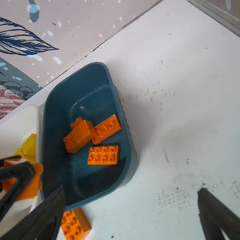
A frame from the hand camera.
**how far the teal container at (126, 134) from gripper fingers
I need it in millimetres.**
The teal container at (126, 134) sits 100 millimeters from the gripper's fingertips.

